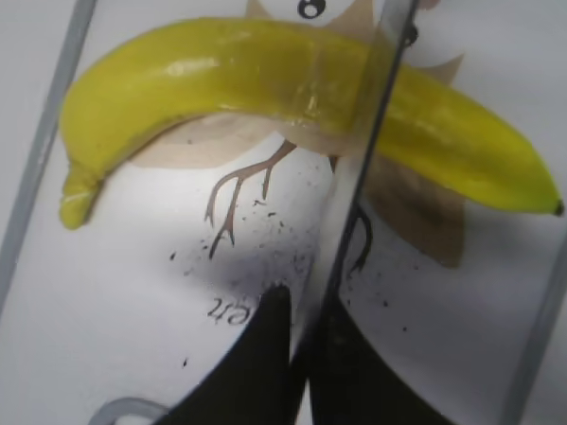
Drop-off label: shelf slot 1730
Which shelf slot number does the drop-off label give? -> The drop-off label gives shelf slot 1730.
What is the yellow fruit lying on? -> A white surface with printed drawings
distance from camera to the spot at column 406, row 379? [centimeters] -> Along the camera's viewing axis, the spot at column 406, row 379 is 19.7 cm out.
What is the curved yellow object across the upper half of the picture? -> A banana
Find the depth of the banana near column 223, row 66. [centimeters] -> The distance from the camera to the banana near column 223, row 66 is 15.4 cm.
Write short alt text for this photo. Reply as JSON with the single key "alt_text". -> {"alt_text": "A yellow banana on a white printed surface, with a blurry dark gripper in the foreground"}
